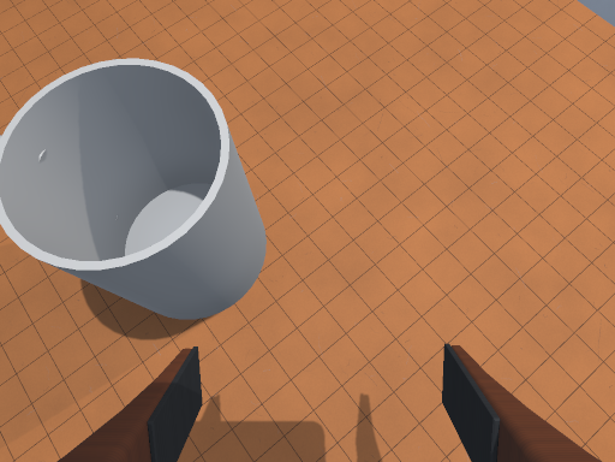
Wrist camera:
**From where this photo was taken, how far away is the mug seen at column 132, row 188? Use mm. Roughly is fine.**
233

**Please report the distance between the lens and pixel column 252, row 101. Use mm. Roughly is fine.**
281

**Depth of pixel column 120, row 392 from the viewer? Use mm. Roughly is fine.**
221

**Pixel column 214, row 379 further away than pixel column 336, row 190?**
no

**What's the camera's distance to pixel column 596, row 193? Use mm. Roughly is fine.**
251

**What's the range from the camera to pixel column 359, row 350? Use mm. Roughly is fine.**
224

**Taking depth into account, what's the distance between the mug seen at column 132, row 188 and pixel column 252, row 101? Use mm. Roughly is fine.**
98

